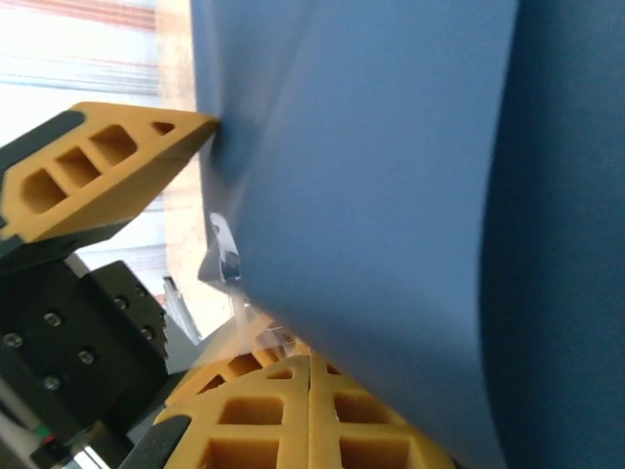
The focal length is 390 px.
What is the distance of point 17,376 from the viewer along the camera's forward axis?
0.108m

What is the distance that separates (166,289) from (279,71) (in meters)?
0.741

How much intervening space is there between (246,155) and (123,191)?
0.142 ft

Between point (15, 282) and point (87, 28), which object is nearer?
point (15, 282)

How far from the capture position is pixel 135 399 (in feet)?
0.434

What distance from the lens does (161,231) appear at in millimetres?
754

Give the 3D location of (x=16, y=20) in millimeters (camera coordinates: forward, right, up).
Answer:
(558, -429, 309)

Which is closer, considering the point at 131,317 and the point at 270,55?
the point at 270,55

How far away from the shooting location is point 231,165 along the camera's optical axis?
11.7cm

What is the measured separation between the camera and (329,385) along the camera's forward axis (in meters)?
0.074

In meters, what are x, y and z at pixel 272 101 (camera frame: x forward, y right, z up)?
(0.090, -0.009, 0.031)

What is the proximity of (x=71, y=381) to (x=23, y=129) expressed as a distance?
65.1 centimetres

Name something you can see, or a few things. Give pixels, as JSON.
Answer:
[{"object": "paper", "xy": [391, 176]}]

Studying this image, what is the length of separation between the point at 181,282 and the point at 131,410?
22.87 inches

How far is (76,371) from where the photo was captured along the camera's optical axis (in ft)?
0.383

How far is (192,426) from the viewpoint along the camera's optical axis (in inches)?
2.39

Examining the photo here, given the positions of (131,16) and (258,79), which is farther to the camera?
(131,16)

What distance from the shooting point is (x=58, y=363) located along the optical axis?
115 mm
